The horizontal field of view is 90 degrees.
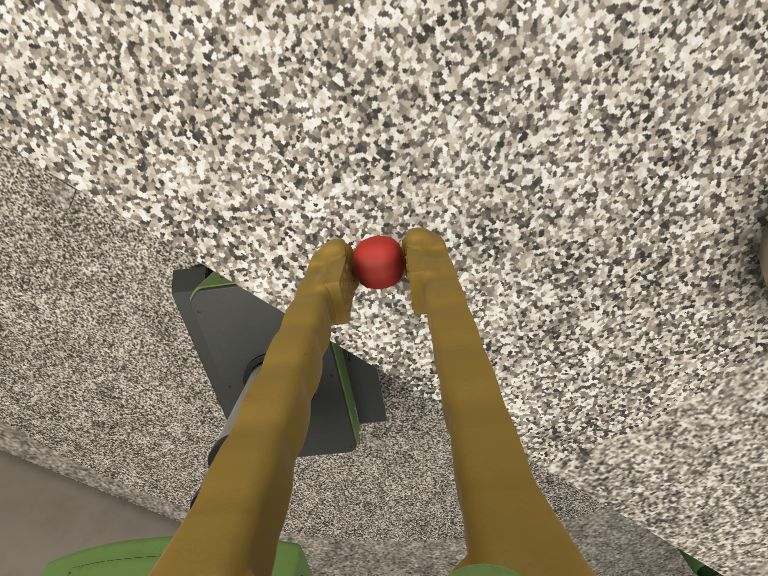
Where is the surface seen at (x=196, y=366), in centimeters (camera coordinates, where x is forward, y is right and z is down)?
(130.6, -64.1, 26.8)

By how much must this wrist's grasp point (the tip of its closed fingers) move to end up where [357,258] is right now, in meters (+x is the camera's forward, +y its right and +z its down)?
(-0.015, -0.009, 0.000)

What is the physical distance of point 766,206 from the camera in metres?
0.338

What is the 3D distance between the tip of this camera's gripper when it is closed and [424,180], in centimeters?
18.2

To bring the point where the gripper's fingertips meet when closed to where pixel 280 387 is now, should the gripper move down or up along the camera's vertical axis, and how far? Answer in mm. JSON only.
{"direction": "down", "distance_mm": 36}

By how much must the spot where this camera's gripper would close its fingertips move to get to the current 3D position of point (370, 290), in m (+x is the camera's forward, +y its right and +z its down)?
(0.208, -0.012, 0.014)

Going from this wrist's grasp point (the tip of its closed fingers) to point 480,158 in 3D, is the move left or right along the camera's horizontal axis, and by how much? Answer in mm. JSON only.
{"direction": "right", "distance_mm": 83}

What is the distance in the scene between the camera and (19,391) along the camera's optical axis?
53.83 inches

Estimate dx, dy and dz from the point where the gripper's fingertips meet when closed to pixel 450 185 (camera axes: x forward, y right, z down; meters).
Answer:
(0.160, 0.060, -0.078)

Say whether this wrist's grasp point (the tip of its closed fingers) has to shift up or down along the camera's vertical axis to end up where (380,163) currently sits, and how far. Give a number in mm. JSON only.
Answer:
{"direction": "up", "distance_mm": 94}

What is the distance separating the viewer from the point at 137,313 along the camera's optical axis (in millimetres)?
1205

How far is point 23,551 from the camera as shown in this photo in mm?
1340

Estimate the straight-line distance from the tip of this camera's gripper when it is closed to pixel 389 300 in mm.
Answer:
214

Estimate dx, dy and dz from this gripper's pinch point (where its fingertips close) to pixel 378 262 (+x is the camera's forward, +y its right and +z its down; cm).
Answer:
(-1.8, 0.0, 0.1)

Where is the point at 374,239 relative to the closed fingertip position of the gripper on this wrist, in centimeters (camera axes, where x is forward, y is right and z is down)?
(-1.3, -0.2, -0.9)

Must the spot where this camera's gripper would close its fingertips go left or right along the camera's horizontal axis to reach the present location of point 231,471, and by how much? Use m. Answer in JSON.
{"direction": "left", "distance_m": 0.027}

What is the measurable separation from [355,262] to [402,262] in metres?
0.020

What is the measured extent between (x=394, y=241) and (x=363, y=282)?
22 mm

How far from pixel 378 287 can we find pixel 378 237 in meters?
0.021

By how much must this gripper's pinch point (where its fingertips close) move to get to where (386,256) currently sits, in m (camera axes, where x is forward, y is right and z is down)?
(-0.018, 0.003, -0.001)
